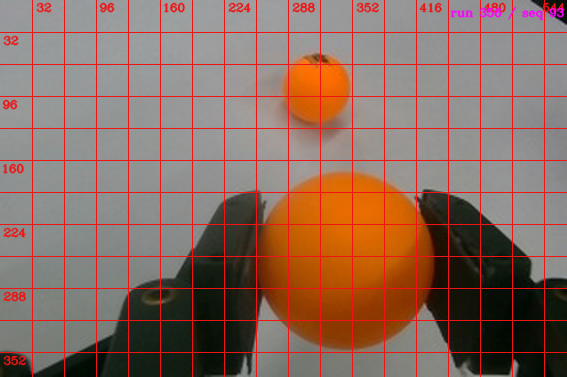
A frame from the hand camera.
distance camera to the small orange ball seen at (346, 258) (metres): 0.07
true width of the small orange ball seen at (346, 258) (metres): 0.03
